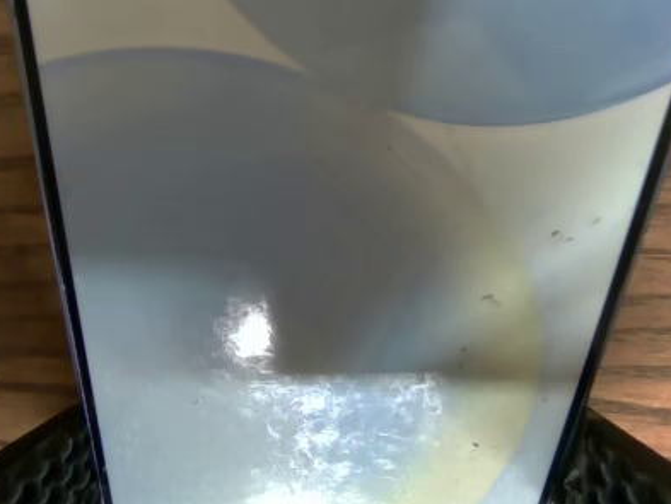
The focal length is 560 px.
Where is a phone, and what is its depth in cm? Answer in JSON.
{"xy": [357, 117], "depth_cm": 6.4}
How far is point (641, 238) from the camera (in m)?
0.072
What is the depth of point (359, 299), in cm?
7.5
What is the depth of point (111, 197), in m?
0.070
